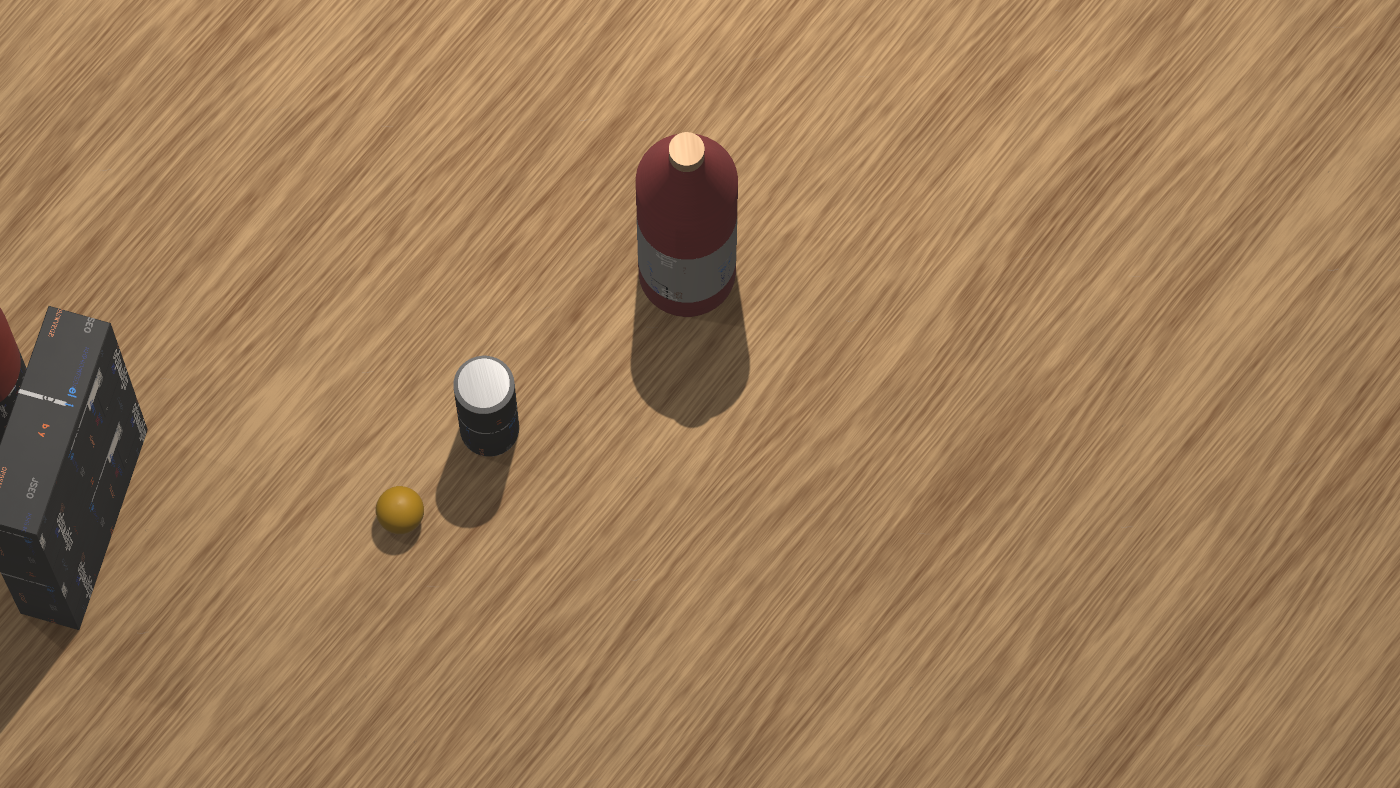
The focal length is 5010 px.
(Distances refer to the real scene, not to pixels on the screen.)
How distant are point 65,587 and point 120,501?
155mm

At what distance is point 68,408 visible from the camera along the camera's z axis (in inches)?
163.48

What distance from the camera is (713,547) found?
4428mm

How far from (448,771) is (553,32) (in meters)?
0.698

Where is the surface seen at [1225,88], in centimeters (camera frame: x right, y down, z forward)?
(47.9, -27.8, 456.1)

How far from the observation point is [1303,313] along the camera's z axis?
4.495m

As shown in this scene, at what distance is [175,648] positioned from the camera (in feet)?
14.432

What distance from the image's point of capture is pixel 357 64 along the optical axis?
4.568 meters

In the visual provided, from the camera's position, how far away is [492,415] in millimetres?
4337

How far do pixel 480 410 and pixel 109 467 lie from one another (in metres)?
0.326

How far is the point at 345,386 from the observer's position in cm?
447.3

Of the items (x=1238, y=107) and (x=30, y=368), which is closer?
(x=30, y=368)

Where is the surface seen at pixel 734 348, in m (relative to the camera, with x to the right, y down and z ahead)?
(0.031, -0.041, 4.484)

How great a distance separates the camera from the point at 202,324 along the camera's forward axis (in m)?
4.491

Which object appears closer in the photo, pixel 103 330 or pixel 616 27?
pixel 103 330

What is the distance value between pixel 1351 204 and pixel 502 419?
0.803 m
